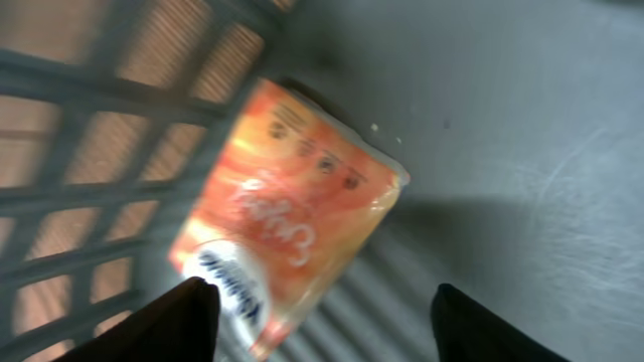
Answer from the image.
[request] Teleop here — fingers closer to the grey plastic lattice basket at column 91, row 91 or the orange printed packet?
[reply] the orange printed packet
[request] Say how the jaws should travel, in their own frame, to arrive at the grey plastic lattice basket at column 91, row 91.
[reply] 0.054 m left, 0.058 m up, 0.007 m forward
